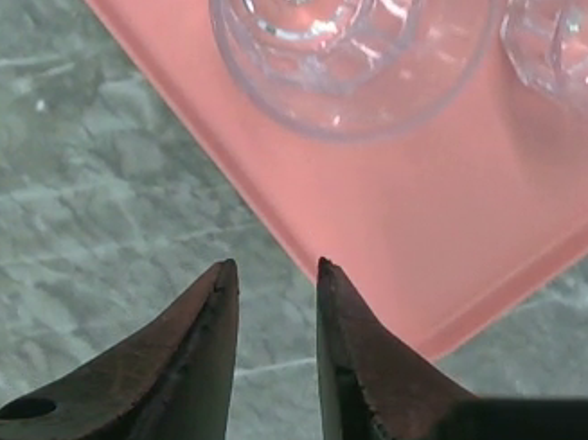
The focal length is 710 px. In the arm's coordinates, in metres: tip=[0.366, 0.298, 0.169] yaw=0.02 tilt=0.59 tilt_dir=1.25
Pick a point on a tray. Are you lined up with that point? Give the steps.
Tray: at (452, 220)
Spot straight below the gripper: (210, 119)
Gap right in the image ≈ 0.111 m
Gap up in the image ≈ -0.053 m
Image right, in the arm's axes = (cos(yaw), sin(yaw)) = (cos(0.02), sin(0.02)) = (1.000, 0.020)
Image up, in the arm's axes = (-sin(yaw), cos(yaw)) = (-0.020, 1.000)
Move = gap right · image right + gap up · image up = 0.111 · (1.000, 0.020) + (-0.053) · (-0.020, 1.000) = (0.112, -0.051) m
New position = tip + move = (0.366, 0.298) + (0.112, -0.051) = (0.478, 0.247) m
Distance to move = √(0.112² + (-0.051)²) = 0.123 m
Lined up (within 0.02 m)? 0.123 ≥ 0.02, so no
